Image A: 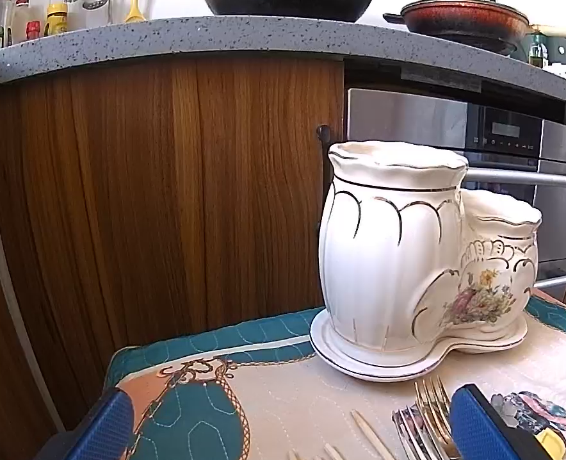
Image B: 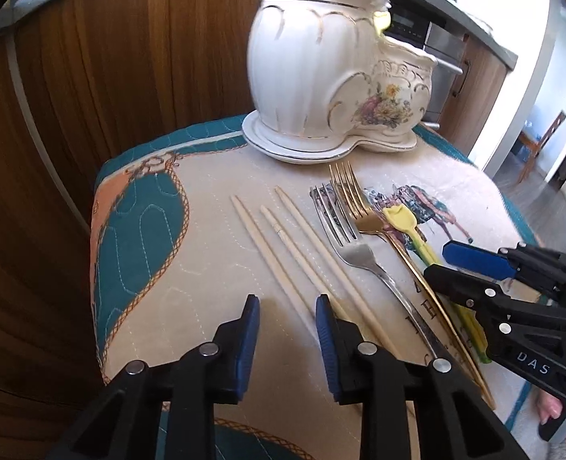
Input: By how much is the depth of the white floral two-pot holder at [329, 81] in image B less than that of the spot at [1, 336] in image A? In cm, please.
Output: 26.6cm
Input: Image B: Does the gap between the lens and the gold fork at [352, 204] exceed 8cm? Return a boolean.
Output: True
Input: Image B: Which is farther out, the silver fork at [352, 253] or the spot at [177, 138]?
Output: The spot at [177, 138]
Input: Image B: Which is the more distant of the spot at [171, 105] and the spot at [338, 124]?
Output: The spot at [171, 105]
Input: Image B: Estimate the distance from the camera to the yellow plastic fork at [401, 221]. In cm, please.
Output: 17.3cm
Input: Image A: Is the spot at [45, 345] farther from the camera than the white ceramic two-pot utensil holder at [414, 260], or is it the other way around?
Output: The spot at [45, 345]
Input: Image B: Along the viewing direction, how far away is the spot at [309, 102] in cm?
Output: 14.7cm
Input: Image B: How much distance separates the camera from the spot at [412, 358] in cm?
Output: 11.2cm
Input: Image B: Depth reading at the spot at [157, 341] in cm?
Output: 10.7cm
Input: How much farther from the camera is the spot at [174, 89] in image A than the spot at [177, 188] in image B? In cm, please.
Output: 26.4cm
